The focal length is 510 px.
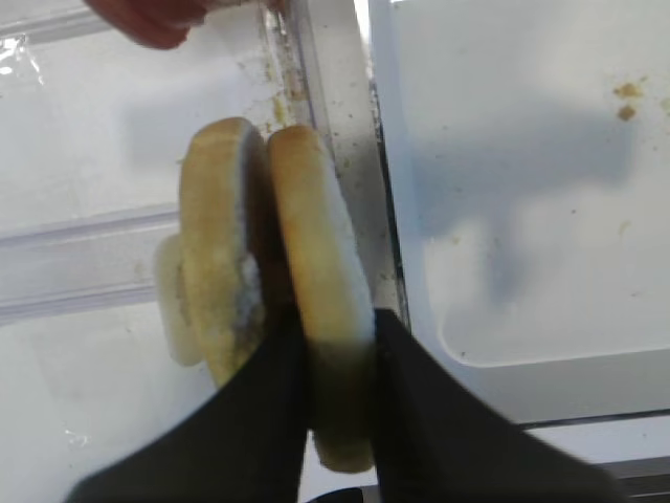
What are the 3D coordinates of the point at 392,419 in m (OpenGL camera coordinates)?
(0.009, -0.032, -0.085)

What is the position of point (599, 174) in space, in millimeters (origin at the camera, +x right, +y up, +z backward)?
(91, 18, -178)

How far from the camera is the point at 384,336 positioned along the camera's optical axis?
10.1 centimetres

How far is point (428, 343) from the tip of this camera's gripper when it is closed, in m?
0.088

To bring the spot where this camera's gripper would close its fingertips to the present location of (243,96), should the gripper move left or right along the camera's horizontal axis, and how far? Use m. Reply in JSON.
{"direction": "left", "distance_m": 0.034}

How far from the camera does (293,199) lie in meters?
0.106

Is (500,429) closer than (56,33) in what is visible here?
Yes

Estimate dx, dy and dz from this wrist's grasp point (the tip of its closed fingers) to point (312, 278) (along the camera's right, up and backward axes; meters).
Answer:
(-0.006, 0.018, 0.020)

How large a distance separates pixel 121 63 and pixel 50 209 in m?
0.063

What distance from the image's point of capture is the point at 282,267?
0.115 metres

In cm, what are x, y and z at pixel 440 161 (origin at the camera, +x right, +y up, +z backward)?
(3.7, 2.3, -18.2)

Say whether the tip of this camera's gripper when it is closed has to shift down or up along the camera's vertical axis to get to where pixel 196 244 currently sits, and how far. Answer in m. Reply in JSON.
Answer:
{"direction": "up", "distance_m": 0.024}

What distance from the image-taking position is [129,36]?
141 mm

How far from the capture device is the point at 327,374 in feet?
0.330

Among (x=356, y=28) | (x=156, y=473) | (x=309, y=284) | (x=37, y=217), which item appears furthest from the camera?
(x=37, y=217)

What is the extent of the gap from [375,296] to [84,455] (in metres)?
0.149

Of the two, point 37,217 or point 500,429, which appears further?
point 37,217

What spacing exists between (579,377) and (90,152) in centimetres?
20.0

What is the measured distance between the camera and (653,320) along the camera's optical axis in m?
0.191

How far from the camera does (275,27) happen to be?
6.95 inches

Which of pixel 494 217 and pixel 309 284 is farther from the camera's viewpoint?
pixel 494 217

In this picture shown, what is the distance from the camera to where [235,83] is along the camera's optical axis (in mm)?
183

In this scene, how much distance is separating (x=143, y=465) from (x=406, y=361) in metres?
0.046

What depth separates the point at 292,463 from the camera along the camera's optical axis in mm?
86

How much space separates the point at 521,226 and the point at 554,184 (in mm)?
18

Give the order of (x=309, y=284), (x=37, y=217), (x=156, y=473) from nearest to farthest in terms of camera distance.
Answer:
(x=156, y=473), (x=309, y=284), (x=37, y=217)

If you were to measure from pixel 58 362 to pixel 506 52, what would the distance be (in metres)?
0.212
